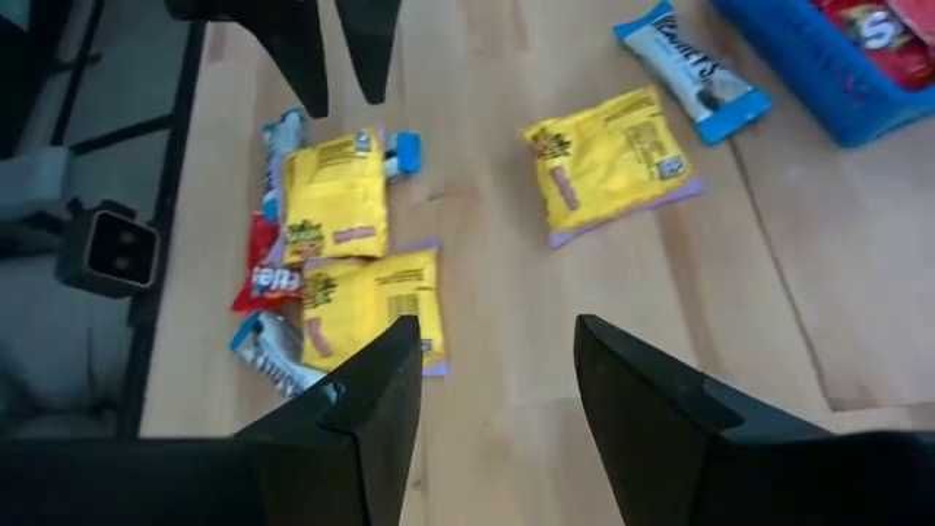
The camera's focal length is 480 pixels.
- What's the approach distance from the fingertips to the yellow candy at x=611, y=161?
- About 6 inches.
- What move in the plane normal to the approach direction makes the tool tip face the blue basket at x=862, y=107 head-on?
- Right by 6 inches and up by 2 inches.
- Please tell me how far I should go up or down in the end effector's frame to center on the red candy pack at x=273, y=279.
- Down by 2 inches.
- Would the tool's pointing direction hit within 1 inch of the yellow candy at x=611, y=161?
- No.
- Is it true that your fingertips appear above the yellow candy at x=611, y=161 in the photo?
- No.
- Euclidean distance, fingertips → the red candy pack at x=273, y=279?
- About 8 inches.
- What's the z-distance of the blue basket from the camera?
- About 8 inches.
